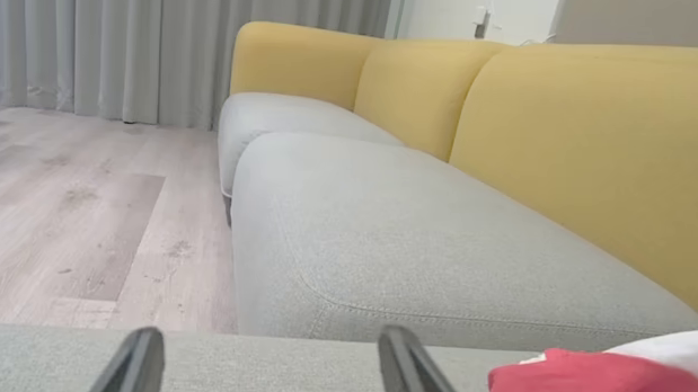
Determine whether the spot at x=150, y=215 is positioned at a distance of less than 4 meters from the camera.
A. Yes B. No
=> A
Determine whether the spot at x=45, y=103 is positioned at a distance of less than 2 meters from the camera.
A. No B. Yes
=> A
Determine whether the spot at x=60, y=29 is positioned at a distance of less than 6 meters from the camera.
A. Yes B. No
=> A
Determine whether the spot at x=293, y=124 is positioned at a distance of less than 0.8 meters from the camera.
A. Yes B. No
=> B
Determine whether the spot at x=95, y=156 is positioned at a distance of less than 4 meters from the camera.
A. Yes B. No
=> A
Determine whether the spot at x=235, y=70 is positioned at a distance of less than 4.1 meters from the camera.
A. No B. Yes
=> B
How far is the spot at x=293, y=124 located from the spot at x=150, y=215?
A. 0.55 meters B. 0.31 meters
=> A
